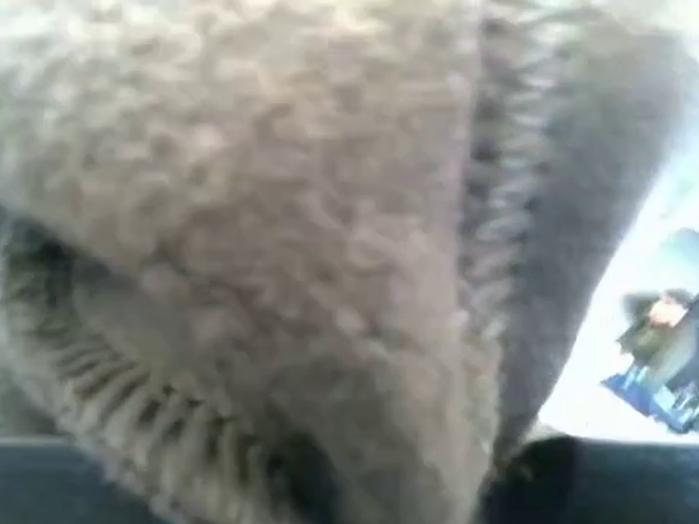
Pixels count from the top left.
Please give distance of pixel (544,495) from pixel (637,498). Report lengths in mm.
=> 8mm
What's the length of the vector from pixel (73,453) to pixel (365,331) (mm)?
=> 31mm
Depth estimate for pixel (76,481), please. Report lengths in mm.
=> 33mm
